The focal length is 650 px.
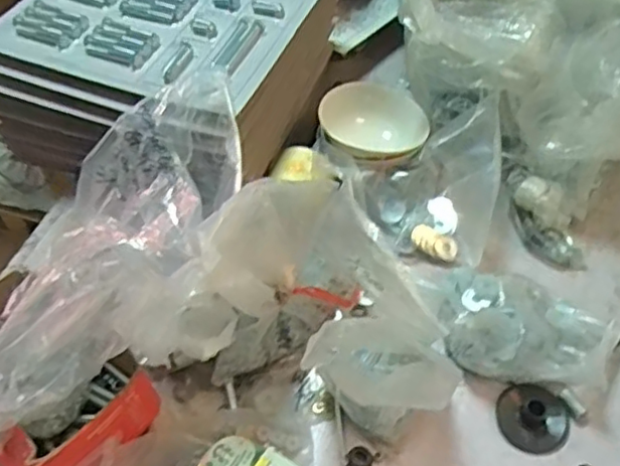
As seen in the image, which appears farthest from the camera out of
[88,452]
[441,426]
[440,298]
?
[440,298]

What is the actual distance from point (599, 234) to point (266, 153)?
1.504 ft

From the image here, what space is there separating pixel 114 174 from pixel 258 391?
0.330 m

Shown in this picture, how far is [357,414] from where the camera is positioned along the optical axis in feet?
2.289

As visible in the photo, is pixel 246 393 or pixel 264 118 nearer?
pixel 246 393

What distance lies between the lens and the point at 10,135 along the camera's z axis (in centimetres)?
97.8

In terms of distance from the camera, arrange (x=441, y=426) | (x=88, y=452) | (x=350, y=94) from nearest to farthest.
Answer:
(x=88, y=452) < (x=441, y=426) < (x=350, y=94)

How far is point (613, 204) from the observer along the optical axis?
2.985 feet

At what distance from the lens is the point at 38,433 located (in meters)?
0.678

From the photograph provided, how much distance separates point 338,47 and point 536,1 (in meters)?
0.325

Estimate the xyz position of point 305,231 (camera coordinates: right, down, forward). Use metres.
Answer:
(-0.005, -0.001, 0.738)

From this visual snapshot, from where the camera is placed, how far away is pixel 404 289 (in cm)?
66.0

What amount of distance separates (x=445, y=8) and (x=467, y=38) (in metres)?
0.080

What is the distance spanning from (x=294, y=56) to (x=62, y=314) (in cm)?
49.0

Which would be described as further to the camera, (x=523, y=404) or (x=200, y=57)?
(x=200, y=57)

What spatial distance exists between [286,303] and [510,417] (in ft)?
0.901

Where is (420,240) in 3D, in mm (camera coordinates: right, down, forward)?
(145, 9, 862)

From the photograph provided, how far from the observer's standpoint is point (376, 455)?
679 mm

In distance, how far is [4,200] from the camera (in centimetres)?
193.6

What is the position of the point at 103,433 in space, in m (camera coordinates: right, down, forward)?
(-0.201, 0.195, 0.629)

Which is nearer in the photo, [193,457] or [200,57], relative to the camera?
[193,457]

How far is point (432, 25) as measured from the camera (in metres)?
0.853

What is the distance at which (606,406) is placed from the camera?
713mm
